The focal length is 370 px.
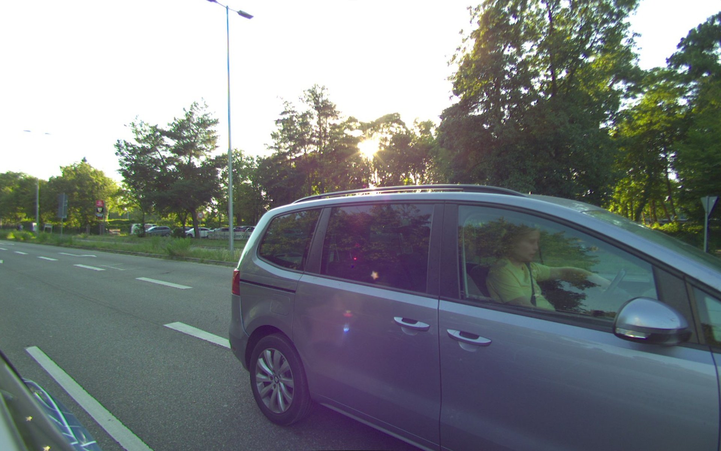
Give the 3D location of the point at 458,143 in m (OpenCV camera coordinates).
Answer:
(5.64, -4.26, 20.39)

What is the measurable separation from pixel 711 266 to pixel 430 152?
4285 cm

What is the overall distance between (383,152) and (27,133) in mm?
37480

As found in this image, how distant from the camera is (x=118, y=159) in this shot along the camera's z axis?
1462 inches

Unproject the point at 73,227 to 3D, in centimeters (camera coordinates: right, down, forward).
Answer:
(-5452, 71, 7256)

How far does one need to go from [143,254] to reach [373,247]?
1911 centimetres

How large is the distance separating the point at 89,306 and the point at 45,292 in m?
2.45

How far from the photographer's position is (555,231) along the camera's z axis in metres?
1.78

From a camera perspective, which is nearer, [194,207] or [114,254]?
[114,254]

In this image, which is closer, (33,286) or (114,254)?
(33,286)

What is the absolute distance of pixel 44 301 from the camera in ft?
25.2

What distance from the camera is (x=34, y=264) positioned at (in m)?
15.4

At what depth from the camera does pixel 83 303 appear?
741 cm

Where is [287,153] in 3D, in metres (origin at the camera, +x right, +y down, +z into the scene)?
(-9.76, -9.86, 53.86)

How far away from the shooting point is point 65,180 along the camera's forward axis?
69.2 m

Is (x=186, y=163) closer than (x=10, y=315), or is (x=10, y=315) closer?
(x=10, y=315)

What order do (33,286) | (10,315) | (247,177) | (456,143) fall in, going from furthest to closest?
(247,177) → (456,143) → (33,286) → (10,315)

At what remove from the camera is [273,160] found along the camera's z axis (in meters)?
56.8

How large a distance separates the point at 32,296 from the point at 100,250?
16.1 metres

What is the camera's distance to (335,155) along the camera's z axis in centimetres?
4831

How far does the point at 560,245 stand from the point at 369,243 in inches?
42.8

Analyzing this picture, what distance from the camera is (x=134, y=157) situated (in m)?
38.0

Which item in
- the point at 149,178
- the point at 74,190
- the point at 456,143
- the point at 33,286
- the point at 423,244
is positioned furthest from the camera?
the point at 74,190
